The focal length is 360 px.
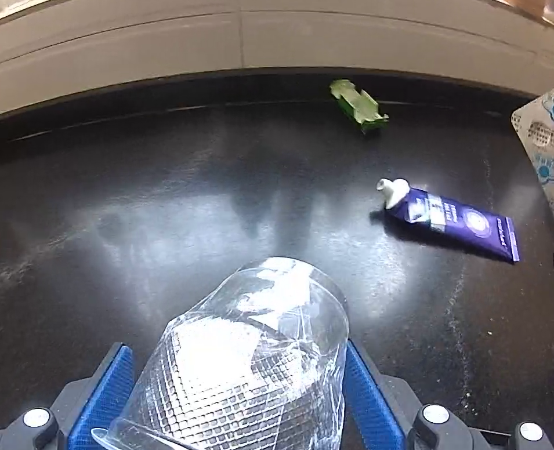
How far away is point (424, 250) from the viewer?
0.29 metres

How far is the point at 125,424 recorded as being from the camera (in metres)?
0.07

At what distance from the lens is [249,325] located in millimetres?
101

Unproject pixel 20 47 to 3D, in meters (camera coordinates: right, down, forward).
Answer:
(-0.286, -0.218, 0.296)

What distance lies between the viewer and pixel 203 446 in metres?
0.07

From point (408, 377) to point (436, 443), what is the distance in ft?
0.55

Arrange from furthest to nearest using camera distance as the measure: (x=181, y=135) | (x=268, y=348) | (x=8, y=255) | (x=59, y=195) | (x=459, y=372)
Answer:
(x=181, y=135) → (x=59, y=195) → (x=8, y=255) → (x=459, y=372) → (x=268, y=348)

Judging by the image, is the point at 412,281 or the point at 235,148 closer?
the point at 412,281

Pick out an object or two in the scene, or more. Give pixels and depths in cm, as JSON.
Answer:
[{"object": "dark polished table", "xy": [115, 238], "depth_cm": 27.8}]

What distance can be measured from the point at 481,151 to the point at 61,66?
51.9cm

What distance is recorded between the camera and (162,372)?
8.6 cm

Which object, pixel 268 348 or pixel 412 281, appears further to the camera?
pixel 412 281

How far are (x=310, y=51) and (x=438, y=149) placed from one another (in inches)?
7.29

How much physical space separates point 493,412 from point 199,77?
43.0 centimetres

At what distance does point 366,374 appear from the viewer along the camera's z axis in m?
0.10

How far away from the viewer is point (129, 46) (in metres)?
0.34

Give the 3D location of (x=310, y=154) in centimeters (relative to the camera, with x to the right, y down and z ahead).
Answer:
(3.4, -7.2, 35.8)

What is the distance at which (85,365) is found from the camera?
20.5cm
